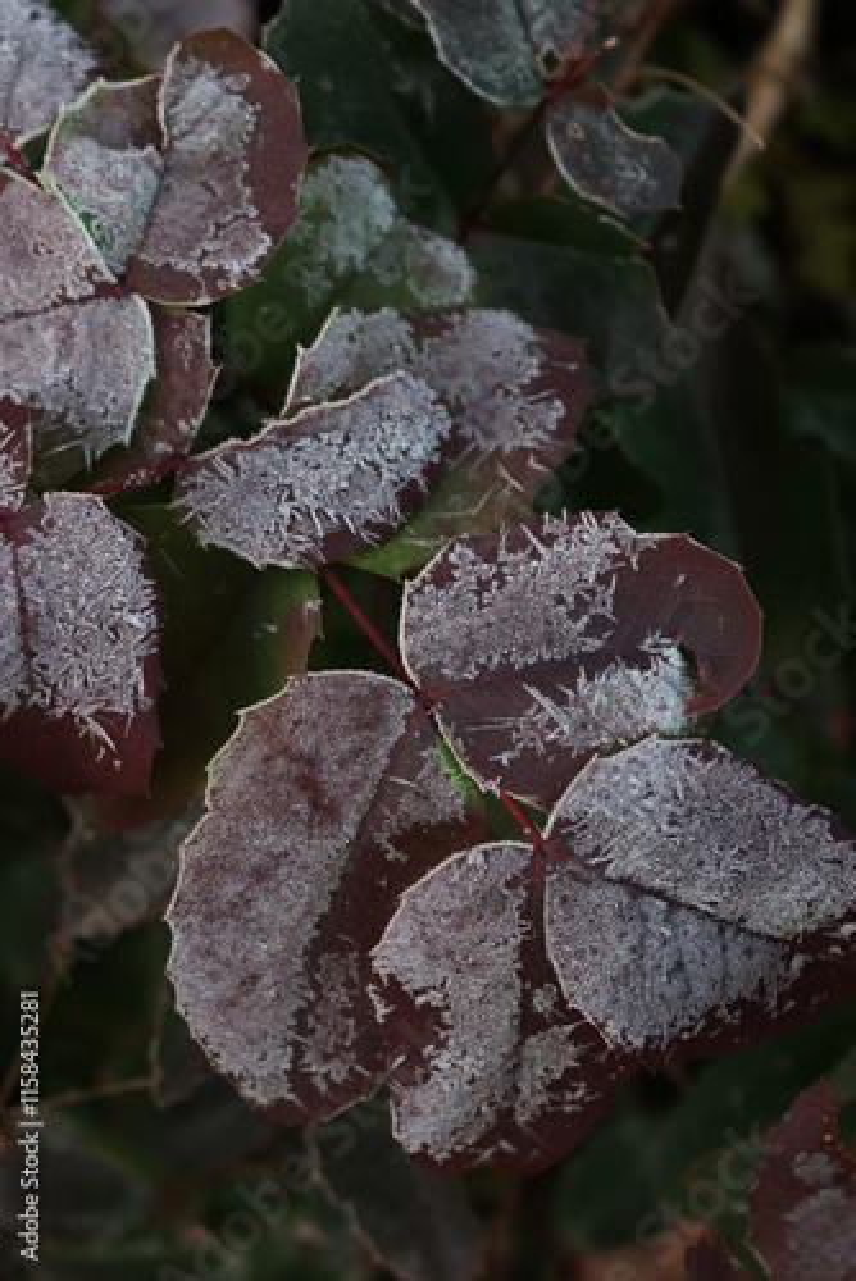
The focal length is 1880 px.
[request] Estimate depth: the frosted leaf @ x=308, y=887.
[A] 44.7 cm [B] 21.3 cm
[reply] [B] 21.3 cm
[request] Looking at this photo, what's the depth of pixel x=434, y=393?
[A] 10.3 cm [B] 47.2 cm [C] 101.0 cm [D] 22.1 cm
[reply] [D] 22.1 cm
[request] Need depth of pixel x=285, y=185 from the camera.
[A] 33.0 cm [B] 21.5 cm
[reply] [B] 21.5 cm
